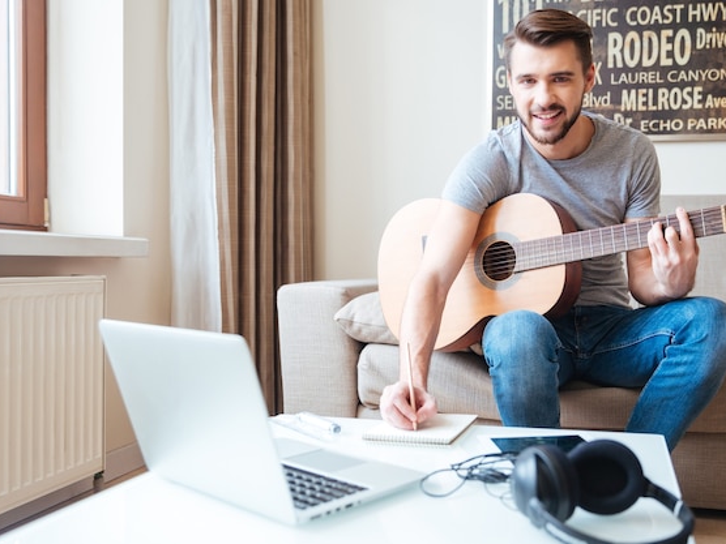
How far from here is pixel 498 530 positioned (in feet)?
2.31

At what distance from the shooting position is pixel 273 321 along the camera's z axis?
8.56ft

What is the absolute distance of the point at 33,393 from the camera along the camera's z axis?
172 centimetres

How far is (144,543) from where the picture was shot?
2.29 ft

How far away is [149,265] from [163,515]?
1.63 m

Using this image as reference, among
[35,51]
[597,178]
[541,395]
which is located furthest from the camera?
[35,51]

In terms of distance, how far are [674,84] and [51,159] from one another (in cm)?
201

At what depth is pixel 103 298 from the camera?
1928 millimetres

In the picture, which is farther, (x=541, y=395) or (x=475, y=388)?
(x=475, y=388)

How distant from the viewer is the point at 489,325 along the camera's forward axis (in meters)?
1.56

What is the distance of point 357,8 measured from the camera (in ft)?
9.49

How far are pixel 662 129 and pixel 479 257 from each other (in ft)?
4.07

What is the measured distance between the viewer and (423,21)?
2.82 metres

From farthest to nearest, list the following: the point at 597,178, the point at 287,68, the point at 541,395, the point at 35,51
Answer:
1. the point at 287,68
2. the point at 35,51
3. the point at 597,178
4. the point at 541,395

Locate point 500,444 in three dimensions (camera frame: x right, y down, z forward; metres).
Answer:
(0.18, 0.23, 1.00)

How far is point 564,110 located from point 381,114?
1325 millimetres

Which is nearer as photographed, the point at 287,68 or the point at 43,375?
the point at 43,375

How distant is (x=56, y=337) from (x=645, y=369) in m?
1.31

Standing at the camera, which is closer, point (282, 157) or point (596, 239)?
point (596, 239)

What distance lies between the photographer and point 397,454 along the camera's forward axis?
3.19 feet

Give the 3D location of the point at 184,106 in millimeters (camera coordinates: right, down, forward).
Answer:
(-549, -511, 2359)

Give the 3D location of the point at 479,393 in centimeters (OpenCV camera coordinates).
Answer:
(26, 27, 172)

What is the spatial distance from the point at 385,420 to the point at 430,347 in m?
0.39
